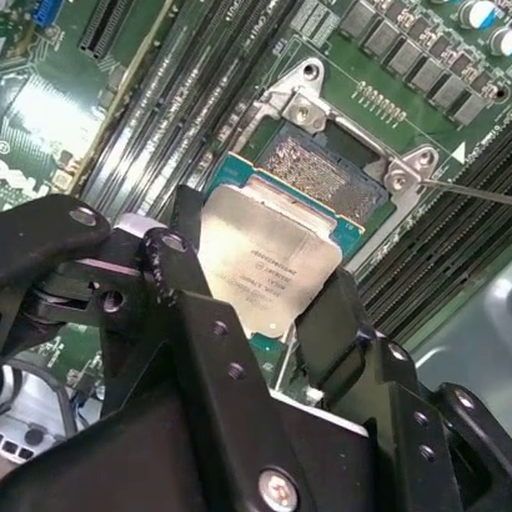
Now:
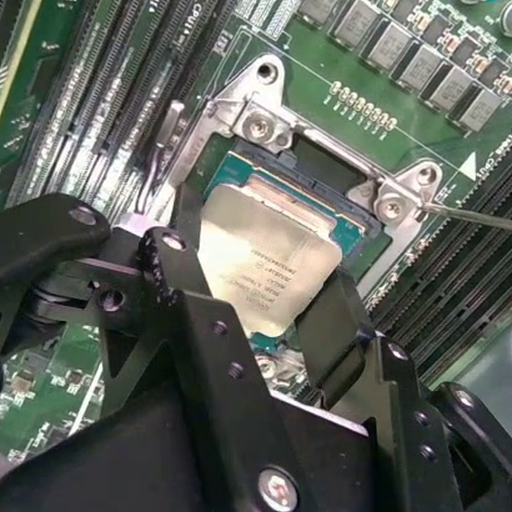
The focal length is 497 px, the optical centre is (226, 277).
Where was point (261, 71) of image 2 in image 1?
[306, 70]
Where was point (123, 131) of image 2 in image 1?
[197, 110]
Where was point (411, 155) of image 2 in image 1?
[415, 141]
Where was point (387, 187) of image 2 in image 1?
[396, 165]
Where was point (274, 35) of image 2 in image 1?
[318, 43]
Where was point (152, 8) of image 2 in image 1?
[229, 17]
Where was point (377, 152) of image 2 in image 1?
[390, 138]
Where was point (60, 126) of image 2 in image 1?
[148, 103]
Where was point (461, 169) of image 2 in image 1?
[453, 154]
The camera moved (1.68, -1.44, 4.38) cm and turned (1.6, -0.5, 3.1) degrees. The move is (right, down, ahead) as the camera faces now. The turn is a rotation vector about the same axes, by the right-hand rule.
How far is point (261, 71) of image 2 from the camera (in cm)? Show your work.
Same point in image 1: (306, 70)
Lens distortion: small
Without the rotation = (306, 70) rotated by (-1.6, 0.5, -3.1) degrees = (299, 82)
Shift in x = 299 − 261 = 38 px
Pixels from centre = 299 − 226 = 73 px
Depth = (focal length × move right − pixels from centre × move ahead) ÷ shift = (497 × 1.68 − 73 × 4.38) ÷ 38 = (834.96 − 319.74) ÷ 38 = 515.22 ÷ 38 = 13.6 cm
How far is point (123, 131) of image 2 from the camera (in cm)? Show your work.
Same point in image 1: (197, 110)
Lens distortion: small
Without the rotation = (197, 110) rotated by (-1.6, 0.5, -3.1) degrees = (193, 127)
Shift in x = 193 − 123 = 70 px
Pixels from centre = 193 − 226 = -33 px
Depth = (focal length × move right − pixels from centre × move ahead) ÷ shift = (497 × 1.68 − (-33) × 4.38) ÷ 70 = (834.96 − (-144.54)) ÷ 70 = 979.5 ÷ 70 = 14.0 cm
